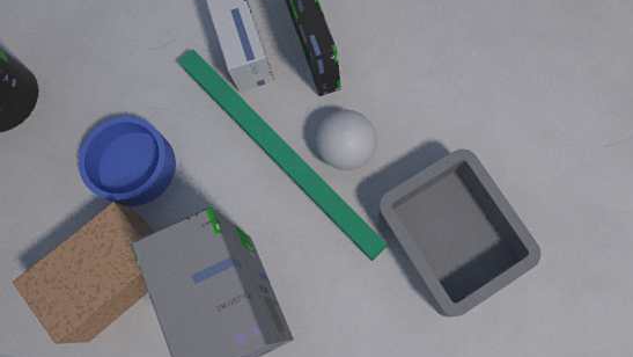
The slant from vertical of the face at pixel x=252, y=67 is 1 degree.
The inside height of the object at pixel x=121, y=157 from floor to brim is 0.02 m.
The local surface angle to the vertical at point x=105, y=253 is 90 degrees.
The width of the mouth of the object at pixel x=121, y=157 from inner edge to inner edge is 0.05 m.
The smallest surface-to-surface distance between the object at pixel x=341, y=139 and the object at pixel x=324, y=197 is 0.01 m.
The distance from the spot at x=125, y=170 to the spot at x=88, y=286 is 0.09 m.
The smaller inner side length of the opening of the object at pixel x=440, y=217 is 0.06 m.
